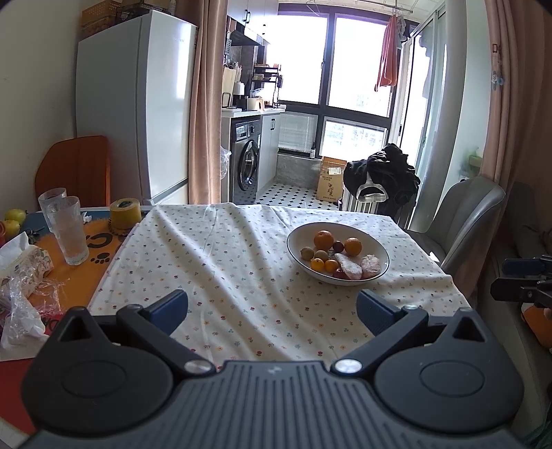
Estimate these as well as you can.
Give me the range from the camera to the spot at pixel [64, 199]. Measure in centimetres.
37.6 cm
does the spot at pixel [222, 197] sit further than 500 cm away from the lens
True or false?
false
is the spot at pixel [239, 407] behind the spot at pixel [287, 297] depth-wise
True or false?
false
